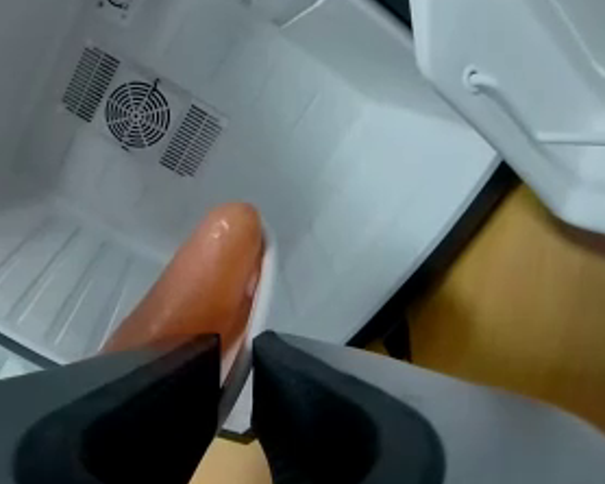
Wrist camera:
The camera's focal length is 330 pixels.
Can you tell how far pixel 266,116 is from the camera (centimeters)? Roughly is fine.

About 37 centimeters

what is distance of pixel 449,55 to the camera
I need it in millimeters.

About 99 millimeters

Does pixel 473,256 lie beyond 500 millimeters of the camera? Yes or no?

No

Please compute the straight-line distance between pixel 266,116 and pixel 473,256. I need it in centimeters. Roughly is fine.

About 27 centimeters

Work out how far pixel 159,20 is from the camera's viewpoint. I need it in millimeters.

About 288 millimeters

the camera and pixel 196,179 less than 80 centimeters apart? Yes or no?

Yes

